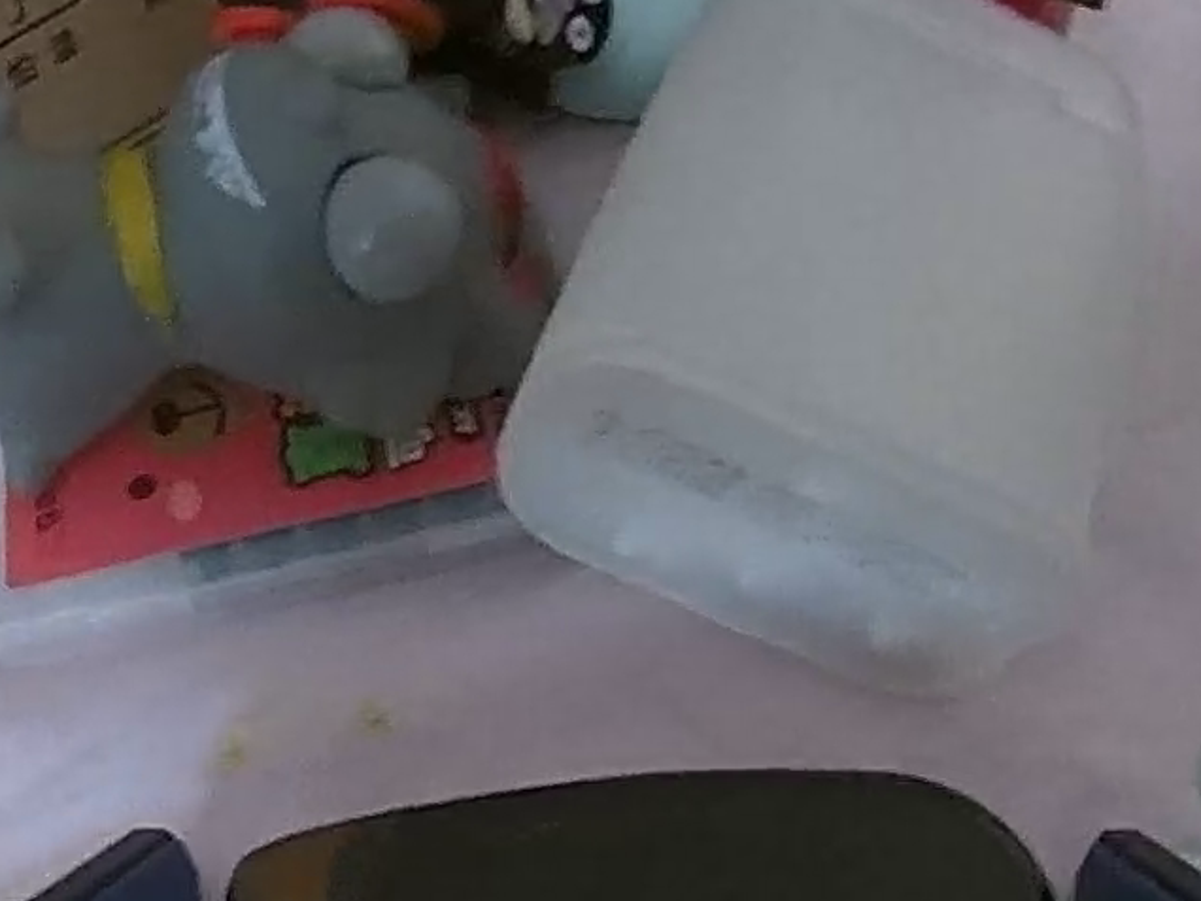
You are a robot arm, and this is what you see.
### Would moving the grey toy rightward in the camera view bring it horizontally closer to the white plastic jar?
yes

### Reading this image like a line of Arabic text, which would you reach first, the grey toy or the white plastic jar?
the white plastic jar

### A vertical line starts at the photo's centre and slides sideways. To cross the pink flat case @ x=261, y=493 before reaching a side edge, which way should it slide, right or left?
left

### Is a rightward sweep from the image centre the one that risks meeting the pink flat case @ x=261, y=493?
no

